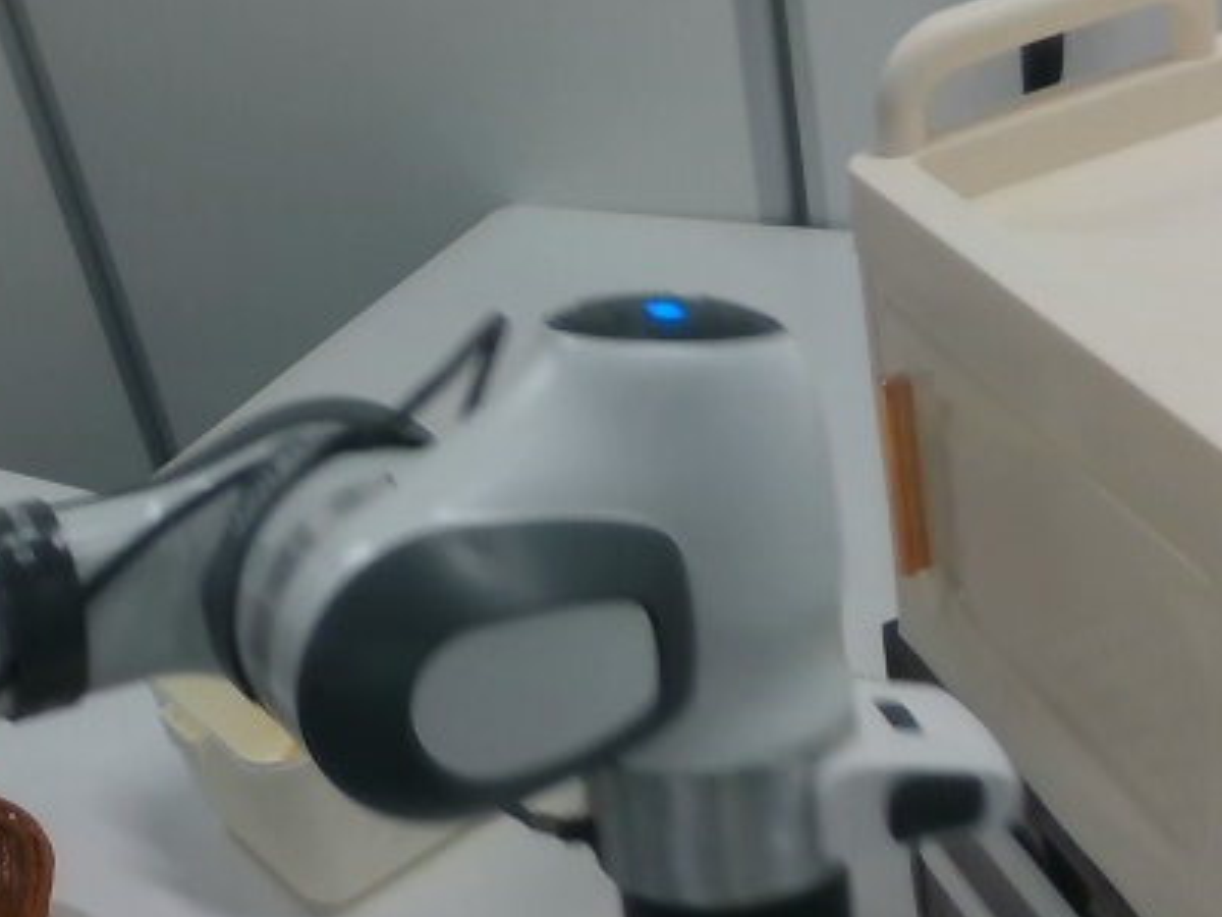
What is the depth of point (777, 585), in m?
0.523
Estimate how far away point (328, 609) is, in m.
0.485
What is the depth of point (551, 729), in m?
0.495
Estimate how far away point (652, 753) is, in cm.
54.2
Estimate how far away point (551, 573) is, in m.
0.487
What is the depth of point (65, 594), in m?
0.564
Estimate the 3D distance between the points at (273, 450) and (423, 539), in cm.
9.9
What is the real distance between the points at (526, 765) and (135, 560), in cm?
15.2
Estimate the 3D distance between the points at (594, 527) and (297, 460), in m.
0.103
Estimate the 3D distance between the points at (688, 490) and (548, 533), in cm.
4.3
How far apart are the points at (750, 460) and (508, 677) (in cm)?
9.2
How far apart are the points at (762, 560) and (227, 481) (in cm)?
16.6
